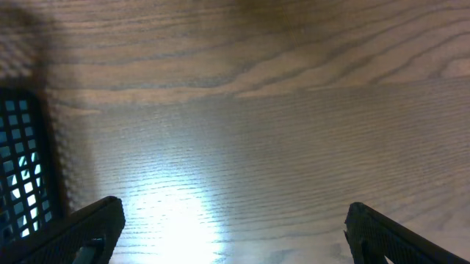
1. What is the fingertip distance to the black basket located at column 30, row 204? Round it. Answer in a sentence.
The separation between the fingertips and the black basket measures 22 centimeters.
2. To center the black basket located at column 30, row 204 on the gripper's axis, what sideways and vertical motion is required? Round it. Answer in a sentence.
To center the black basket located at column 30, row 204 on the tool axis, the gripper moves 19 centimeters left and 8 centimeters down.
